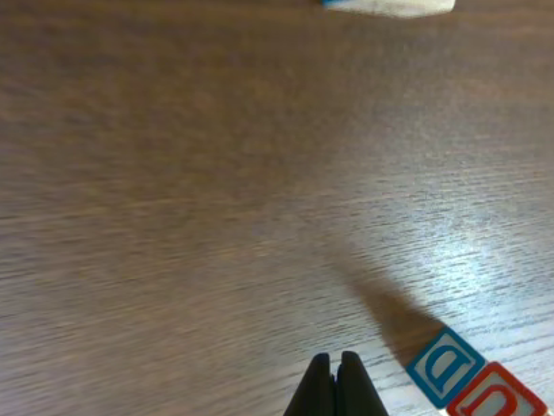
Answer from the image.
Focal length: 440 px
110 millimeters: is pixel 46,394 farther than that from the camera? Return a boolean.
true
I'd like to know how much farther pixel 473,289 is than pixel 182,75 from where the camera is. Use mm. Number only.
59
Please give distance of pixel 484,275 from pixel 182,75. Use mm. Number only.
156
Along the viewing direction, how far away is pixel 258,53? Use mm. Number only.
142
